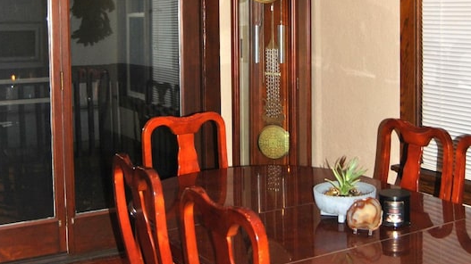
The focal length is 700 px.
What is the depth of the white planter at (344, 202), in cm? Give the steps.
Edge pixels: (313, 194), (376, 194)
Actual size: about 21.2 cm
Apparent size = 376 - 313 = 63 px
Distance = focal length * actual size / apparent size = 700 * 21.2 / 63 = 235.6 cm
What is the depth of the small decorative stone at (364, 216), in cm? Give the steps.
Edge pixels: (370, 196), (370, 235)
Actual size: about 12.1 cm
Apparent size = 235 - 196 = 39 px
Distance = focal length * actual size / apparent size = 700 * 12.1 / 39 = 217.2 cm
